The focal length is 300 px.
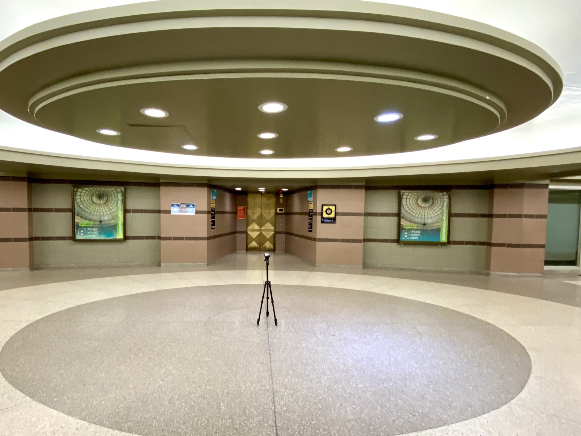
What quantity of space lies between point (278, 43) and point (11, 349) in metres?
4.73

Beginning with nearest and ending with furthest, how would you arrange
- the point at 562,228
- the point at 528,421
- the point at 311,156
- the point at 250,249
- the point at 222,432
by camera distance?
the point at 222,432
the point at 528,421
the point at 311,156
the point at 562,228
the point at 250,249

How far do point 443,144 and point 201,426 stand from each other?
5.95 m

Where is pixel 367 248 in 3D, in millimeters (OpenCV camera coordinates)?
(2683, 1122, 11005)

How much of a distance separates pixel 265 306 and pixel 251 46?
15.1 feet

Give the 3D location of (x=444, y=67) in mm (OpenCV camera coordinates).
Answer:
(1391, -1374, 2976)

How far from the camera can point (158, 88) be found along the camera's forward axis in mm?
3045

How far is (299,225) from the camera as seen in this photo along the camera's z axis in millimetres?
12893

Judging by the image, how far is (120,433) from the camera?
7.09 feet

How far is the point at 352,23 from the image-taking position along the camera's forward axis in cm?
238

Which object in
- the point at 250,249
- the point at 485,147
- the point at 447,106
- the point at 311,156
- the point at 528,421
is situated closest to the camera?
the point at 528,421

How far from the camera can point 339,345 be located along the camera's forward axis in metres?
4.05

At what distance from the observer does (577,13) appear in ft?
11.1

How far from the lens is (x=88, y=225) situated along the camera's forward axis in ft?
30.6

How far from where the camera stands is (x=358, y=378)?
3.23 m

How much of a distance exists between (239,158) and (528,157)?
284 inches

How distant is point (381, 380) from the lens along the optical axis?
3225mm

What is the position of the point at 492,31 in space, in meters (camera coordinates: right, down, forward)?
(1.54, -1.44, 2.56)

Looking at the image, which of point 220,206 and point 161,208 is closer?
point 161,208

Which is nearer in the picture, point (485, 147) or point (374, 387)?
point (374, 387)

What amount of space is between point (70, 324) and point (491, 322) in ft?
22.7

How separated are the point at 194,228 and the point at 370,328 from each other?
23.5ft

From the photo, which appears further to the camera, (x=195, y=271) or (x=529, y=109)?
(x=195, y=271)
